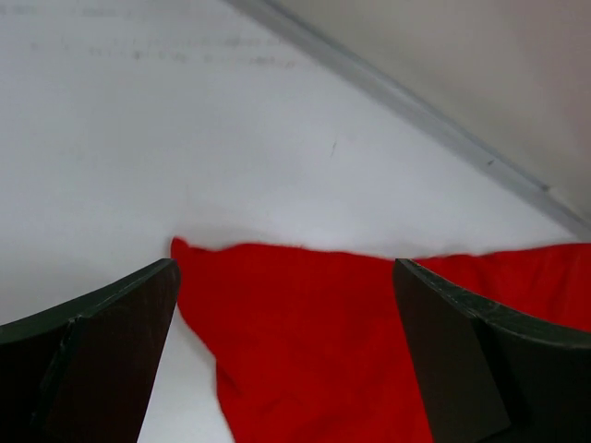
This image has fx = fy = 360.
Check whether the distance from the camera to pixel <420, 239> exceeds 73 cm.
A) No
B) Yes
A) No
